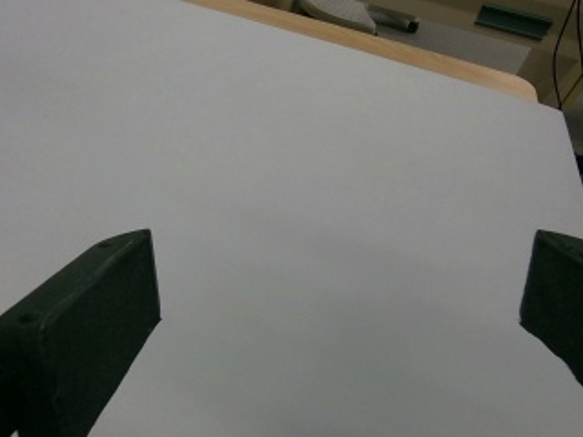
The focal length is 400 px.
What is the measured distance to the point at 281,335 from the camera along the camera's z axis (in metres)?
0.174

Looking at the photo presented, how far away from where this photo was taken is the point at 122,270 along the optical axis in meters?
0.078

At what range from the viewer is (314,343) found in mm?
173

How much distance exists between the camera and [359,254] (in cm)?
21.0

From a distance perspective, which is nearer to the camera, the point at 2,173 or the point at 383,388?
the point at 383,388

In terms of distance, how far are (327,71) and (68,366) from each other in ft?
1.051

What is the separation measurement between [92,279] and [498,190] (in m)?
0.256

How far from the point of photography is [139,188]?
0.225 m

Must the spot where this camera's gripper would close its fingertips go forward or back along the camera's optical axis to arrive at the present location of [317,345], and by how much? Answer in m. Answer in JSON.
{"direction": "forward", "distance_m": 0.061}

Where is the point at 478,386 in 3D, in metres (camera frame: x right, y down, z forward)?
(0.081, 0.073, 0.167)

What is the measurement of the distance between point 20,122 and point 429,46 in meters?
1.801

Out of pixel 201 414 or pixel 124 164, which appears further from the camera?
pixel 124 164

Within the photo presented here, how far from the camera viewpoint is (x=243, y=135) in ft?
0.875

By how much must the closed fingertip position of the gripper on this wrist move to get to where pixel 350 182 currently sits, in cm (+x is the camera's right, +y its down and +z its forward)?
(2.4, -2.9, 13.5)

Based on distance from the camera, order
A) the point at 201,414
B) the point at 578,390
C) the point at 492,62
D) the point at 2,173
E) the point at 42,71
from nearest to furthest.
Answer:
1. the point at 201,414
2. the point at 578,390
3. the point at 2,173
4. the point at 42,71
5. the point at 492,62

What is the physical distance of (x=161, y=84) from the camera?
0.297m

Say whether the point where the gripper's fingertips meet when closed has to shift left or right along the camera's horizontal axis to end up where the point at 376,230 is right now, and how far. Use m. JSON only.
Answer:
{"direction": "right", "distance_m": 0.035}

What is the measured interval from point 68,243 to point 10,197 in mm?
47

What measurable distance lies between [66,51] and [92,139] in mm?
117

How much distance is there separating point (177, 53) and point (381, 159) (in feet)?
0.640

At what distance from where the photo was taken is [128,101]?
0.914 ft

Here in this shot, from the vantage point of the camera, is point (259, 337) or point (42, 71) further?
point (42, 71)

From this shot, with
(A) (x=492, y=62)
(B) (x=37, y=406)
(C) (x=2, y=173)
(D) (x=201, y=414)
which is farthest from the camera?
(A) (x=492, y=62)

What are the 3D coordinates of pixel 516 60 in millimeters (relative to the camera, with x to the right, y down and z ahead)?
(1003, -703, 1716)

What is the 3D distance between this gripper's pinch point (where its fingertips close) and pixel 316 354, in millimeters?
78

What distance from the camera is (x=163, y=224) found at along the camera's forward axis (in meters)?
0.209

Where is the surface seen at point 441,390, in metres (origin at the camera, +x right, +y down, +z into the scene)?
(0.064, 0.073, 0.164)
